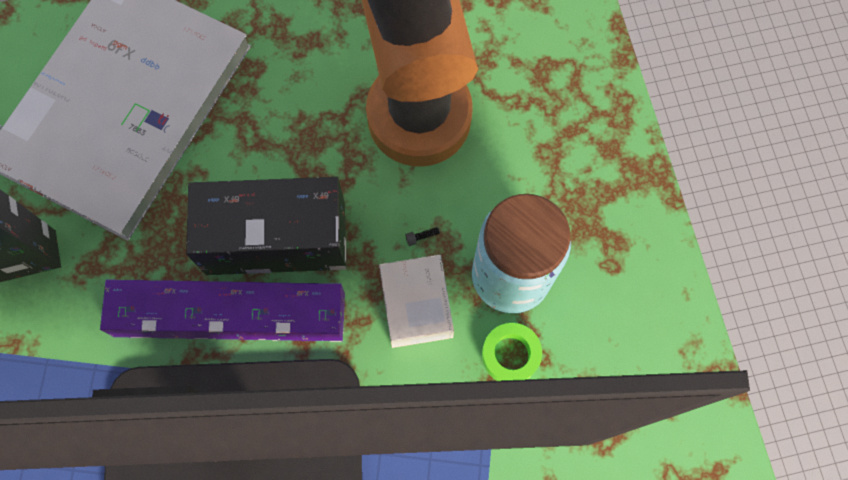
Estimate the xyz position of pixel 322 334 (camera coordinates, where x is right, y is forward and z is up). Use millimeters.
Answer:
(-88, 782, -82)

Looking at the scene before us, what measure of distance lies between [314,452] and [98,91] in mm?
439

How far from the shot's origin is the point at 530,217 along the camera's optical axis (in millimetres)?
706

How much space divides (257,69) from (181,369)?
0.300m

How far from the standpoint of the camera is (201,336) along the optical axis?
2.631 feet

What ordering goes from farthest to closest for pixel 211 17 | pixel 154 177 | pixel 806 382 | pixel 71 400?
pixel 806 382
pixel 211 17
pixel 154 177
pixel 71 400

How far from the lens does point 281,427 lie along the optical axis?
41.4 centimetres

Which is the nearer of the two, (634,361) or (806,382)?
(634,361)

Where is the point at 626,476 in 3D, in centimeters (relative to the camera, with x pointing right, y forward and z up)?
(17.5, 78.3, -20.4)

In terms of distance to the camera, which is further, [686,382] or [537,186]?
[537,186]

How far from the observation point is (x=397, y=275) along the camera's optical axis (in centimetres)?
79.6

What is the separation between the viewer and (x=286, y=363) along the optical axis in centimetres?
79.9

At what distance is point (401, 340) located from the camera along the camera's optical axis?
78.5 centimetres

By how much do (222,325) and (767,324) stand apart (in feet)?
4.322

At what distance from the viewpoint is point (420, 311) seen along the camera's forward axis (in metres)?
0.787

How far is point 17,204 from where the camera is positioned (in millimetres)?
761

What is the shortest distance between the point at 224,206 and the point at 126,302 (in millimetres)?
121

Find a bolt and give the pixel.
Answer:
(421,235)
